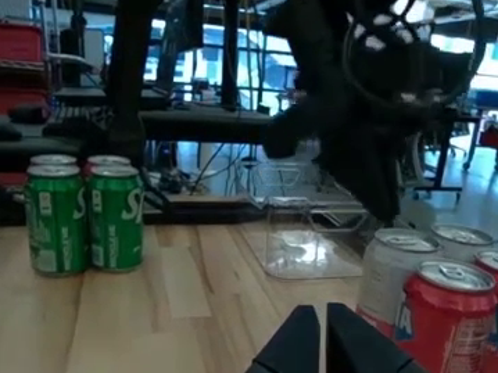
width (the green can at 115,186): 5.8 cm
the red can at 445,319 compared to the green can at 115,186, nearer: the red can
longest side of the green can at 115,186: 12.6 cm
